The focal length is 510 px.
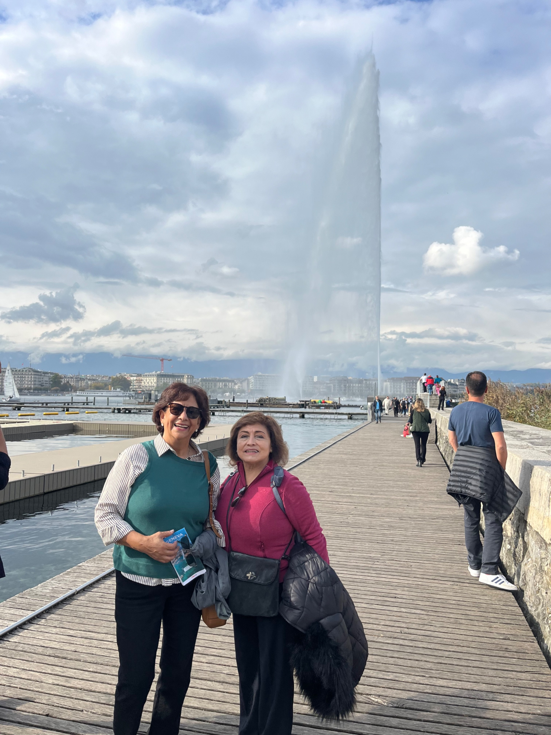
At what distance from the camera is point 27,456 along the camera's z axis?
1706 cm

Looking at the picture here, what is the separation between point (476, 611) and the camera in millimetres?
4781

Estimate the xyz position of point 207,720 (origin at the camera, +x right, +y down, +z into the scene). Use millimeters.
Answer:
(-418, 2158, 3098)

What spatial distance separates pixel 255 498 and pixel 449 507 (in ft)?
24.5

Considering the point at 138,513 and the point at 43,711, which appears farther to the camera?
the point at 43,711

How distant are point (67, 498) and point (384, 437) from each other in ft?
48.6

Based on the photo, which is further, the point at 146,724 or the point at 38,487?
the point at 38,487

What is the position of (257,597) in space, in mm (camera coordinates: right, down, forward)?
(-91, 1157, 2555)

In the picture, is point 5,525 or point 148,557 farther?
point 5,525

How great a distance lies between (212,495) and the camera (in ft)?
9.16

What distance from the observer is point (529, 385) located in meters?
19.1

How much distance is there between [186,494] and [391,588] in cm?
364

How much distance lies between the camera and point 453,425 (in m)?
5.60

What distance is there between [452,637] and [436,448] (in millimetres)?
15419

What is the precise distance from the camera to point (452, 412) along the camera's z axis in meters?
5.65

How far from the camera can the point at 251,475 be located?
2.82m

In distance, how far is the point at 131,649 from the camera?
101 inches

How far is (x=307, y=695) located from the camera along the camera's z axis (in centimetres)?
255

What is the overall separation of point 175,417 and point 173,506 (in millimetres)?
469

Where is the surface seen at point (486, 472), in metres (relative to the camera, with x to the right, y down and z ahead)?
(2.10, 1.04, 5.03)

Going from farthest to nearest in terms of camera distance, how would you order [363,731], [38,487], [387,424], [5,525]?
1. [387,424]
2. [38,487]
3. [5,525]
4. [363,731]

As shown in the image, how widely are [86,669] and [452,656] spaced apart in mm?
2742

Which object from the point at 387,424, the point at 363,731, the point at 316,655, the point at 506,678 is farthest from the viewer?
the point at 387,424
